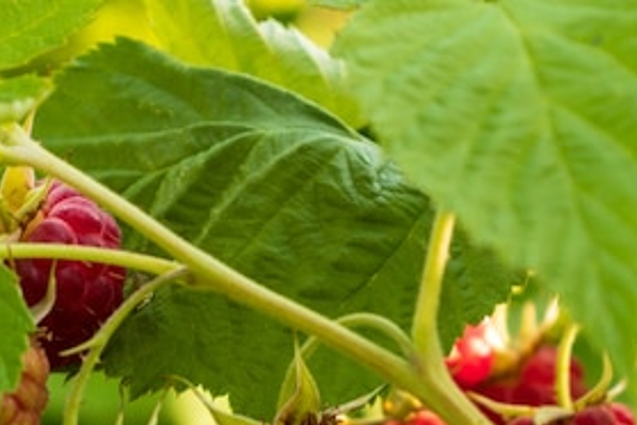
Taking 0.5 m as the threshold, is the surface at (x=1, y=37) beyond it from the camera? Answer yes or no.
no
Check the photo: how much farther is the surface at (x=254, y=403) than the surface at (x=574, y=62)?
0.052 m
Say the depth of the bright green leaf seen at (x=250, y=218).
0.322 m
